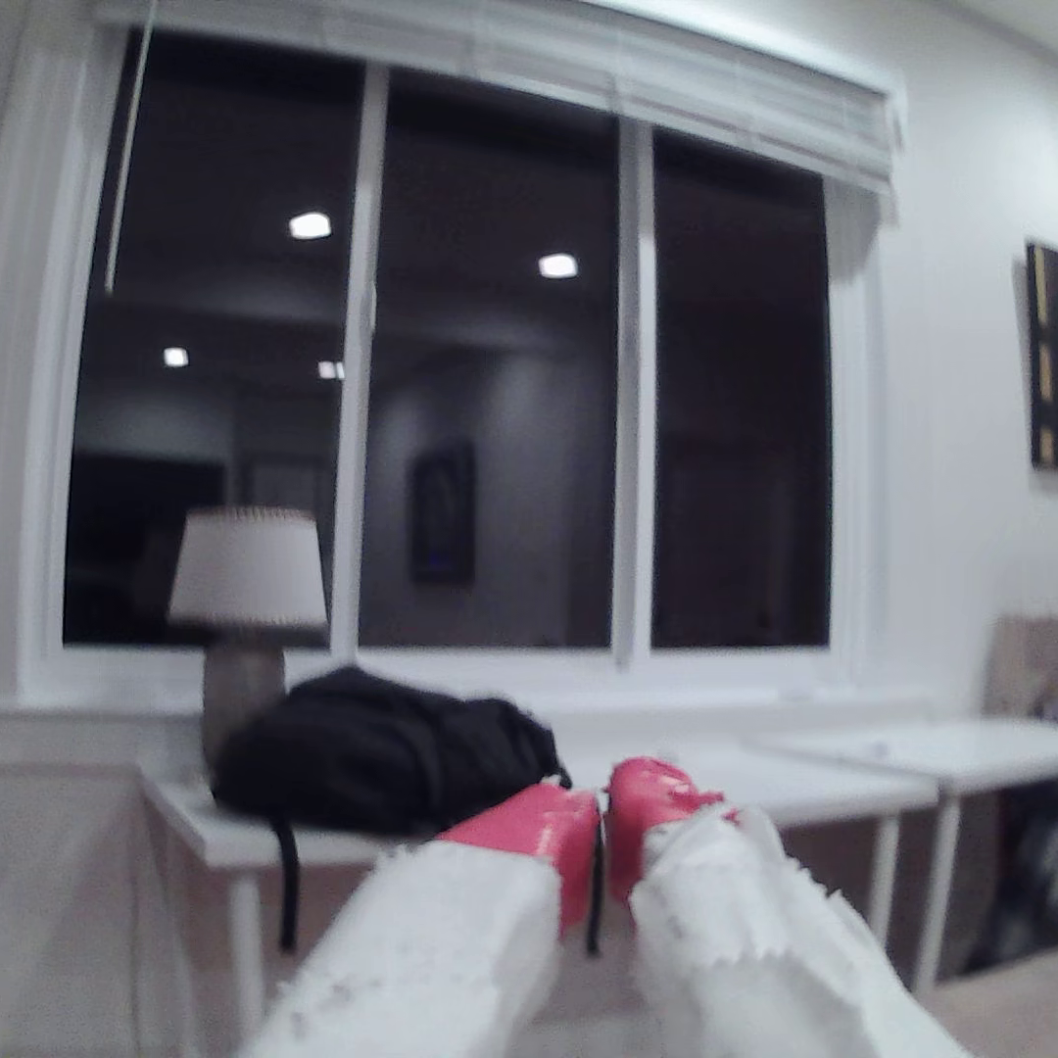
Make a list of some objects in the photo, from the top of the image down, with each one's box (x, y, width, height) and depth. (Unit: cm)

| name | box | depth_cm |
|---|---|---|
| painting | [409, 442, 67, 144] | 186.2 |
| table lamp | [168, 507, 159, 268] | 139.6 |

